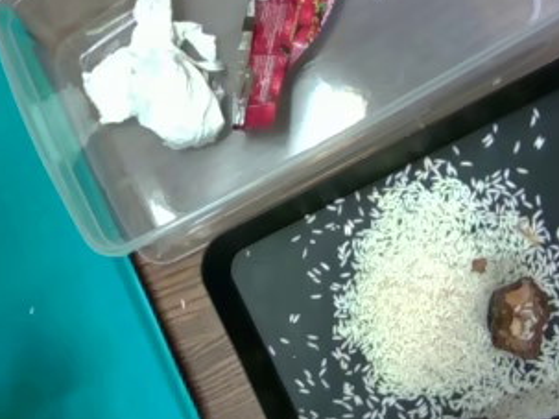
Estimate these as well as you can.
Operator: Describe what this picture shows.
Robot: A clear plastic container holding a crumpled white tissue and a red wrapper sits beside a black tray of scattered white rice with a brown lump on it, with a teal surface to the left.
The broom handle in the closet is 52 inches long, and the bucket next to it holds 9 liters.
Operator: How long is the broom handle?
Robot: 52 inches
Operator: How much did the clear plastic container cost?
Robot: Can't tell from the photo.
Operator: What is the depth value of the spot at <10, 144>? Tell me briefly.
Robot: The depth is 44.0 cm.
Operator: Less than 79 cm from the camera: is that where the tissue located at <154, 65> is? Reply YES or NO.
Robot: YES
Operator: I want to know how far the spot at <106, 355> is from the tissue located at <154, 65>. Tell me briefly.
Robot: approx 20.5 cm
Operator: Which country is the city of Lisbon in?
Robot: Portugal
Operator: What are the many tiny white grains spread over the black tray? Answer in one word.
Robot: Rice
